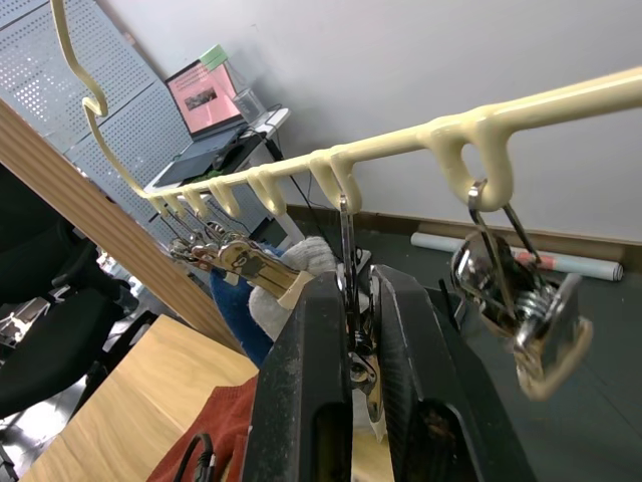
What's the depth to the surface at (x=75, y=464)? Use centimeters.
49.7 centimeters
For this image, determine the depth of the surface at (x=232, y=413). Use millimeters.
390 millimeters
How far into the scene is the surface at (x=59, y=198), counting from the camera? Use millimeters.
414 millimeters
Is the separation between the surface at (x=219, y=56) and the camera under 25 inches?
No
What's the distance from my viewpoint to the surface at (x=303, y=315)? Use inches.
3.0 inches
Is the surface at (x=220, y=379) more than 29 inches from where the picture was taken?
No
